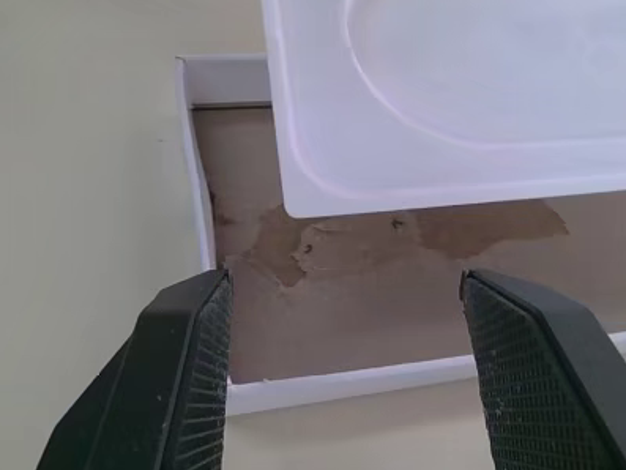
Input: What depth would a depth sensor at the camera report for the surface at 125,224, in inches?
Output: 6.4 inches
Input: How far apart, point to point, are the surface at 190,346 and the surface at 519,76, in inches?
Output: 4.3 inches
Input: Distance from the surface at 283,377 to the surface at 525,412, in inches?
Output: 3.3 inches
